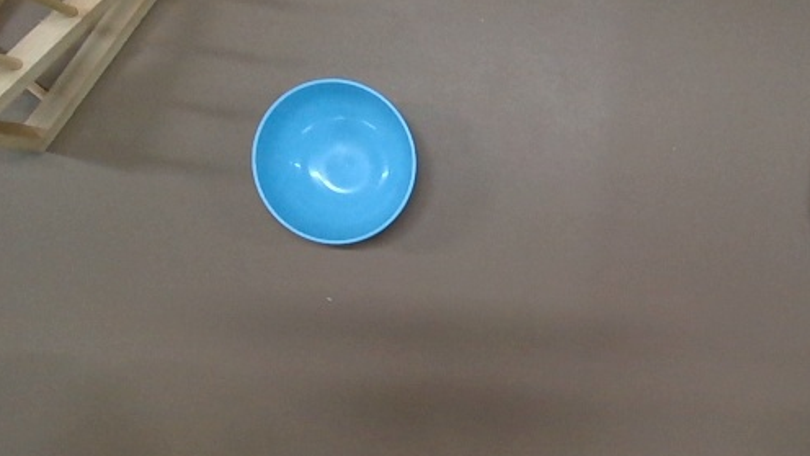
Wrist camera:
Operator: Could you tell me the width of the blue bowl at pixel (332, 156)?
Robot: Approximately 134 mm.
